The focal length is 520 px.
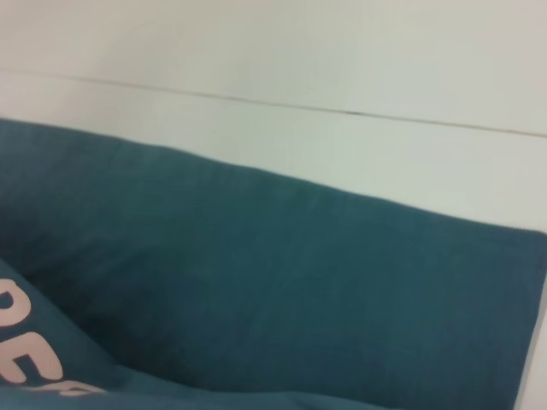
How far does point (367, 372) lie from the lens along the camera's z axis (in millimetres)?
294

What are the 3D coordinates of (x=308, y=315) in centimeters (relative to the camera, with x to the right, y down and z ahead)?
(1.9, 6.8, 32.3)

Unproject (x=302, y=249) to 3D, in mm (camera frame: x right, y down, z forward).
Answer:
(17, 30, 351)

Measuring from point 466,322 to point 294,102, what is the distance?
0.743 feet

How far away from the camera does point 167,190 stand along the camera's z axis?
41.1 centimetres

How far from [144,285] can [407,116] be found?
0.755 feet

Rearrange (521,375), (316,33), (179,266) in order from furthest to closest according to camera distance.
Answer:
1. (316,33)
2. (179,266)
3. (521,375)

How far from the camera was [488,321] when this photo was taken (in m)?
0.29

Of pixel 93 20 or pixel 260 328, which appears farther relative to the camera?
pixel 93 20

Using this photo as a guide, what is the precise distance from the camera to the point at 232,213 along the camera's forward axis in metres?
0.38

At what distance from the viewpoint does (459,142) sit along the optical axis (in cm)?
36.9

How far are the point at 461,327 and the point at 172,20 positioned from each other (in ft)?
1.38

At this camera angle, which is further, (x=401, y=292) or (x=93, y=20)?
(x=93, y=20)

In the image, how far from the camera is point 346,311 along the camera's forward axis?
318mm

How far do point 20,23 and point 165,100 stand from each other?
11.00 inches

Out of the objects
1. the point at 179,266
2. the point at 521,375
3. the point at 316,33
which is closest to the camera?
the point at 521,375

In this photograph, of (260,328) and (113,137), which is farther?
(113,137)

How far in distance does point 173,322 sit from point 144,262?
0.06m

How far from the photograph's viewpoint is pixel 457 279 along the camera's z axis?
312 mm

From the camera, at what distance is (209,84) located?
475 millimetres

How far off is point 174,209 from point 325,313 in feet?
0.48

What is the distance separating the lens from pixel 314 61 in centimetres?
45.4

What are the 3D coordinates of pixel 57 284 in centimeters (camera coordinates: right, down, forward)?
(-16.4, 5.8, 38.8)
